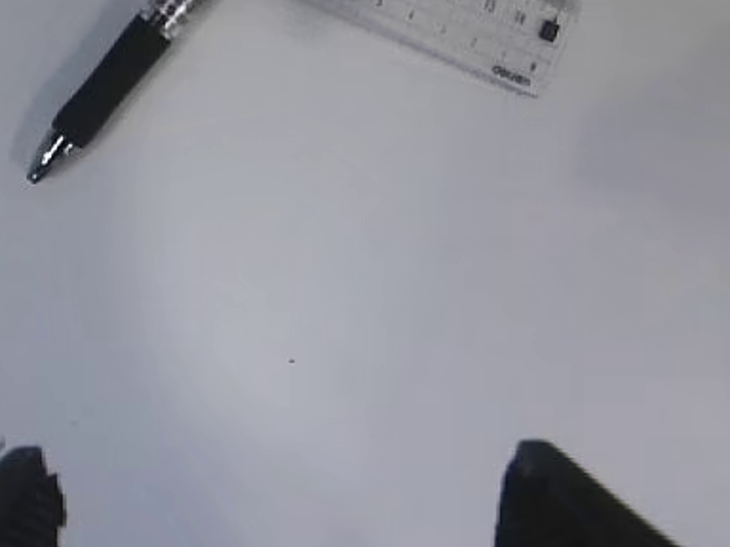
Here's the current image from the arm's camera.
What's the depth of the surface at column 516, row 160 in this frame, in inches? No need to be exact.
about 11 inches
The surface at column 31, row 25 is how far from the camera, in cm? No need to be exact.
about 25 centimetres
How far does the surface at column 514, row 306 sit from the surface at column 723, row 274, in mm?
about 66 millimetres
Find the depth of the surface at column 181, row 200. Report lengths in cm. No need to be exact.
about 27 centimetres
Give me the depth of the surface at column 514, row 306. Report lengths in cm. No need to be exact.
about 29 centimetres
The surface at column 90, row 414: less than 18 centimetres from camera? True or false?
false
